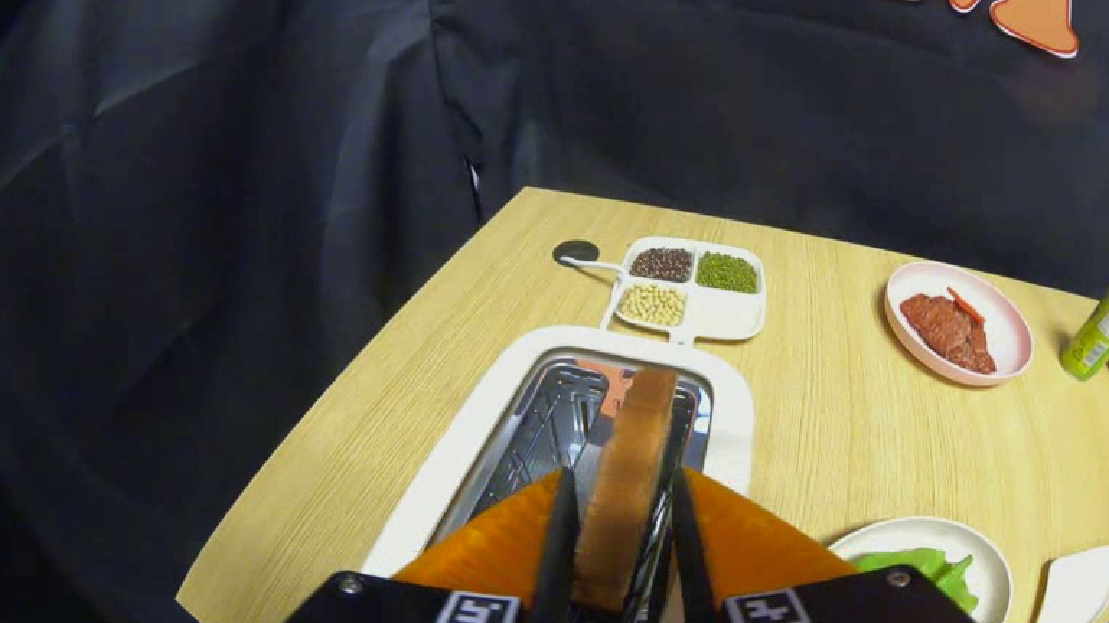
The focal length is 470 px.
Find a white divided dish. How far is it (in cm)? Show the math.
Location: (724, 316)
Edge pixels: (616, 283), (766, 300)
Size in the image = sqrt((766 - 616)**2 + (300 - 283)**2) = 151 px
Real size ~ 15.4 cm
Depth = focal length * real size / size in the image = 470 * 15.4 / 151 = 47.9 cm
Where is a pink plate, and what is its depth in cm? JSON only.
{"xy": [923, 276], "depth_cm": 49.4}
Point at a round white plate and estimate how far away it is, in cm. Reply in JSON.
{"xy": [910, 532], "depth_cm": 24.5}
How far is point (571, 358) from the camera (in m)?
0.211
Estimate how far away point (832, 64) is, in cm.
53.4
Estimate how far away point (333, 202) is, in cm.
68.1
